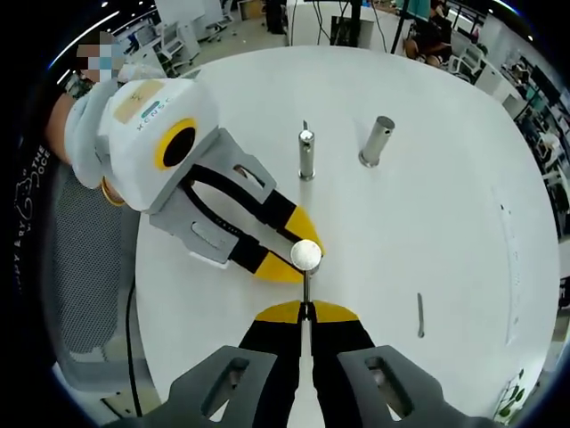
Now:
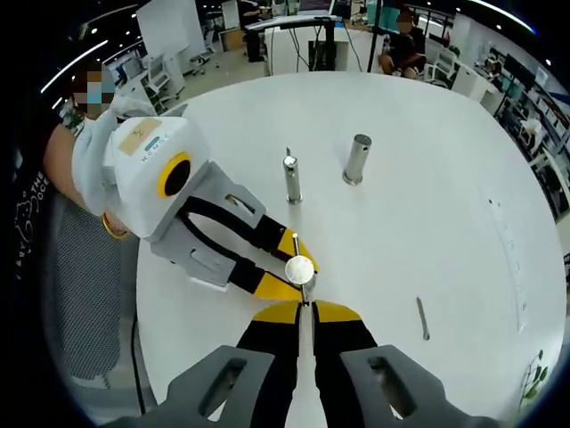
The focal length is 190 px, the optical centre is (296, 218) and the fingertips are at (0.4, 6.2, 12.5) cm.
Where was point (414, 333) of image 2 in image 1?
[410, 330]
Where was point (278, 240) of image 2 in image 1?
[286, 218]
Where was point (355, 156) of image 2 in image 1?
[376, 138]
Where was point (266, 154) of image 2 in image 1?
[282, 126]
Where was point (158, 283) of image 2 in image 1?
[157, 253]
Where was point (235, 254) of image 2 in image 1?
[238, 230]
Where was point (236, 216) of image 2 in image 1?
[243, 189]
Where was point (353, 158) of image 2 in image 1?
[372, 139]
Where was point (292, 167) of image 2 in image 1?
[308, 142]
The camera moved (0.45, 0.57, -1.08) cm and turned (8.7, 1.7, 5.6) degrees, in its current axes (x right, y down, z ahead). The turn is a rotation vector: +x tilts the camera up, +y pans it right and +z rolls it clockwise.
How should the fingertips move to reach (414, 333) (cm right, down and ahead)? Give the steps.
In image 1: (410, 330)
Lens distortion: too large to triangulate
Depth by eye ~ 14.1 cm
Right of the camera ~ 12.3 cm
Down from the camera ~ 12.1 cm
From the fingertips = (right, down, depth) - fingertips = (12.3, 12.1, 14.1) - (0.4, 6.2, 12.5) = (11.9, 5.9, 1.6) cm
Between the fingers? no
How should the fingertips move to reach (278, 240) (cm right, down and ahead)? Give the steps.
In image 1: (286, 218)
Lens distortion: small
Without the rotation = (286, 218) rotated by (-8.7, -1.7, -5.6) degrees = (282, 248)
Parallax in y = 248 - 240 = 8 px, too small to triangulate
Depth by eye ~ 14.6 cm
Right of the camera = (x - centre x) * depth / focal length = (278 - 296) * 14.6 / 190 = -1.4 cm
Down from the camera = (y - centre y) * depth / focal length = (240 - 218) * 14.6 / 190 = 1.7 cm
From the fingertips = (right, down, depth) - fingertips = (-1.4, 1.7, 14.6) - (0.4, 6.2, 12.5) = (-1.8, -4.5, 2.1) cm
Between the fingers? no
